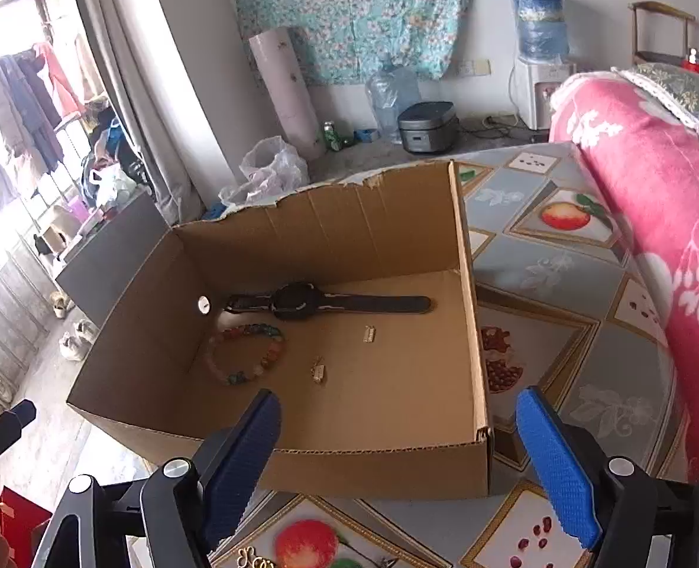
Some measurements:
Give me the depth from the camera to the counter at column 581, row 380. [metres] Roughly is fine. Roughly 0.21 metres from the viewpoint.
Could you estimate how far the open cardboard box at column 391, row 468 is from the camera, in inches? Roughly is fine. About 5 inches from the camera.
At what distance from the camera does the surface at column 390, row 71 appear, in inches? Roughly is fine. Somewhere near 63 inches.
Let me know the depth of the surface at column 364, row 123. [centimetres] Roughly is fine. 196 centimetres, roughly.
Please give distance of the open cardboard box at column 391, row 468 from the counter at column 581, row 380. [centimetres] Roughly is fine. Roughly 16 centimetres in a straight line.
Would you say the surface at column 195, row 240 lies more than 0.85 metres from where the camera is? no
